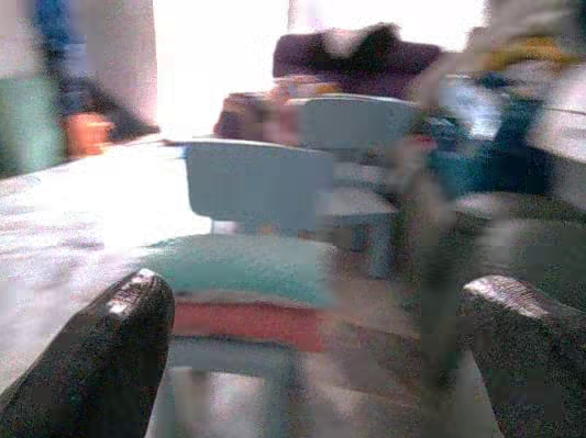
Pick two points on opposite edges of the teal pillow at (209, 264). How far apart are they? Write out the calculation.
Actual span ≈ 38.3 cm
Edge pixels: (142, 259), (327, 274)
Span in pixels = √((327 - 142)² + (274 - 259)²) = 186 px
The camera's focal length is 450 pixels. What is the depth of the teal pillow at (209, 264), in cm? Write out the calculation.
Depth = focal length × actual span / span in pixels = 450 × 38.3 / 186 = 92.7 cm
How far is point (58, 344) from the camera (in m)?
0.072
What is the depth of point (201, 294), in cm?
89.5
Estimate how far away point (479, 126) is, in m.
1.170
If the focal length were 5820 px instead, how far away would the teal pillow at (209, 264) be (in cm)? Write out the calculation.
Depth = focal length × actual span / span in pixels = 5820 × 38.3 / 186 = 1198.4 cm
